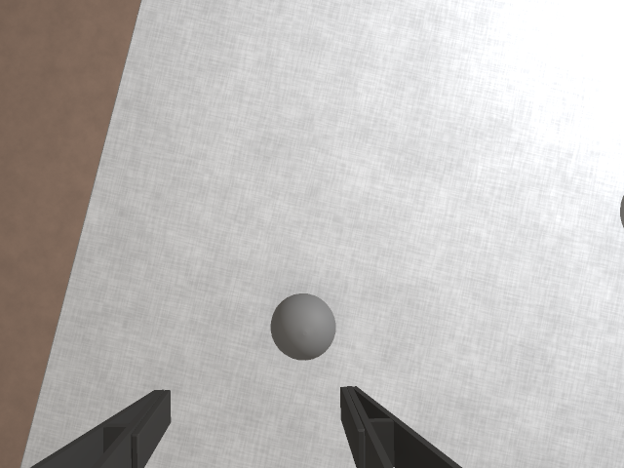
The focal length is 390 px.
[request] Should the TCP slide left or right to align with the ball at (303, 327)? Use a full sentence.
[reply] Measured against the claw, the ball at (303, 327) lies right.
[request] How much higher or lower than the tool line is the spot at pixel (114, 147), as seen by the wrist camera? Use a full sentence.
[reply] In end-effector coordinates, the vertical delta from the gripper's pointing axis to the spot at pixel (114, 147) is 6.2in up.
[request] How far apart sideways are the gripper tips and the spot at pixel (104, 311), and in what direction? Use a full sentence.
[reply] The lateral move that lines the hand up with the spot at pixel (104, 311) is 7.3in to the left.
